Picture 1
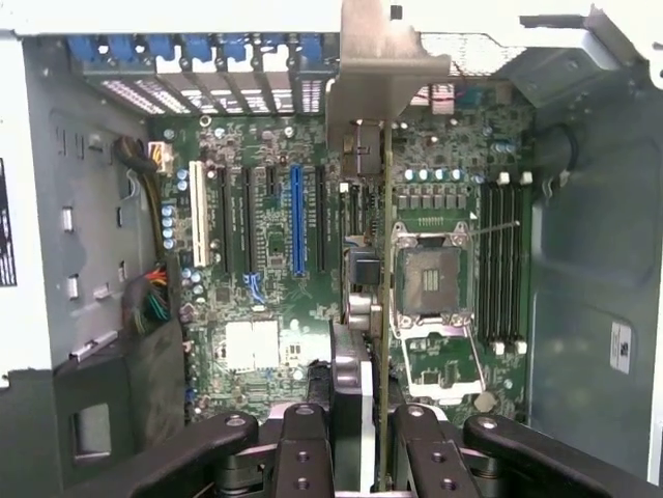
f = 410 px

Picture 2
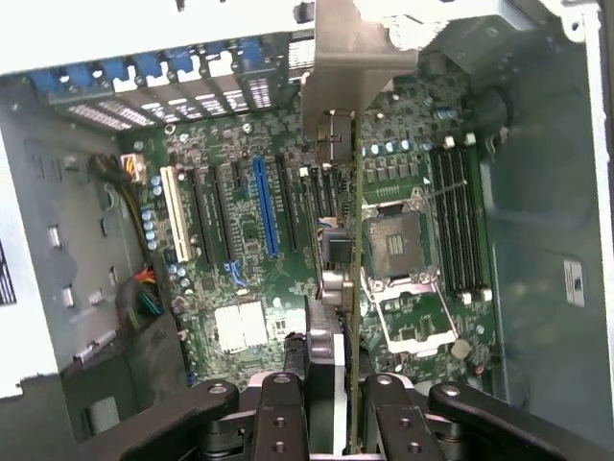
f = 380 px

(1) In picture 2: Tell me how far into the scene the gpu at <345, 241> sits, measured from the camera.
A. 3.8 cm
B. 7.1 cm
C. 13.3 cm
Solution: C
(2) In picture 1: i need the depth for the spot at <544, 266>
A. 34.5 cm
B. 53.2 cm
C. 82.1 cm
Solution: A
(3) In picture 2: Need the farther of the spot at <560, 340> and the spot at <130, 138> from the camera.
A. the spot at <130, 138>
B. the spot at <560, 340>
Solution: A
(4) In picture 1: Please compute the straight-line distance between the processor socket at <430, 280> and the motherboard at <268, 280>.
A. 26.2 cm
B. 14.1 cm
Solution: B
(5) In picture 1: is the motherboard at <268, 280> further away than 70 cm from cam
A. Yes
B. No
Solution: B
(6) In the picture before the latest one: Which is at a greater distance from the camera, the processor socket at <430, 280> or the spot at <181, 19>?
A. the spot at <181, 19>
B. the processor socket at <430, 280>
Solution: B
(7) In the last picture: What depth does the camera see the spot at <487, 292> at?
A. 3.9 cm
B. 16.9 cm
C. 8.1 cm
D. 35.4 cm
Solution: D
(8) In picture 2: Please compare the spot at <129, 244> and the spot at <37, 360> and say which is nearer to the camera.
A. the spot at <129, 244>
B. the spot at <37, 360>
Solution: B
